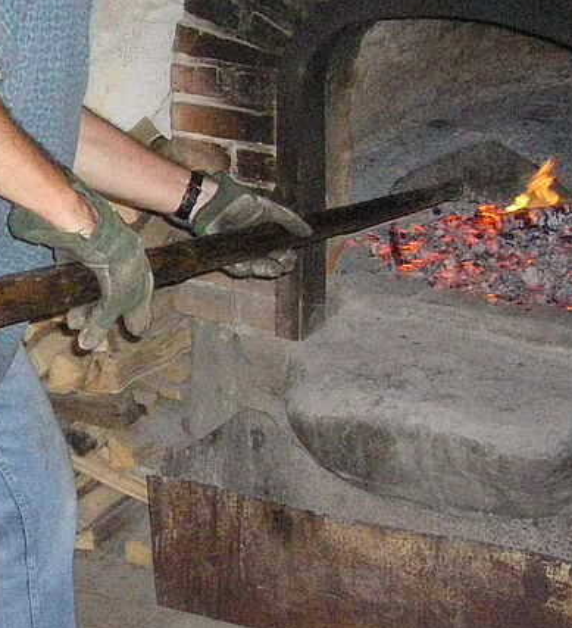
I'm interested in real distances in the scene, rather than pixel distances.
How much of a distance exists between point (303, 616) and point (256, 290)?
987 mm

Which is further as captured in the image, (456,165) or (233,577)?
(456,165)

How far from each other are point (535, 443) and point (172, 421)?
101 centimetres

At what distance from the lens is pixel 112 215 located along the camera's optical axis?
2.54m

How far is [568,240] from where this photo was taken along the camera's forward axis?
4.59 metres

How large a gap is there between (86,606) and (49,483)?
108 cm

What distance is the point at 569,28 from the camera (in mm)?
3845

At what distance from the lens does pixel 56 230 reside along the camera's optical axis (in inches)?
98.4

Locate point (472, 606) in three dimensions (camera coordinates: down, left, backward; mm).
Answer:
(615, -392, -3533)

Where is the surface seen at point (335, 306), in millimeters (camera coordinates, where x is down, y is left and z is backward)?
(-21, -136, -4535)

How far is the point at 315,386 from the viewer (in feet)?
14.0

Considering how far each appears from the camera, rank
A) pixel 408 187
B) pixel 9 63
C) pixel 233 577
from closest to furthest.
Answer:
pixel 9 63 < pixel 233 577 < pixel 408 187

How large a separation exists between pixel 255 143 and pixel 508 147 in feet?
2.91

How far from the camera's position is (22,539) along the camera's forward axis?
2.94 meters

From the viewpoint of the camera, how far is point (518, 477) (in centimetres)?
395

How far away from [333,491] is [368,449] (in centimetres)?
17

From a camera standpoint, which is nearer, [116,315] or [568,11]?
[116,315]

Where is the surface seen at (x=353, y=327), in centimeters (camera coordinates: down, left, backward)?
(4, -18, -448)

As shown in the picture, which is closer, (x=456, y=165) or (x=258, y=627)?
(x=258, y=627)

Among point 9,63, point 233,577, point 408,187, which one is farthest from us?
point 408,187

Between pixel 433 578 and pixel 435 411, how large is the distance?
0.61m

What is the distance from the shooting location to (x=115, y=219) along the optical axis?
8.33ft

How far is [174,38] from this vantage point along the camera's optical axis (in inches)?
168
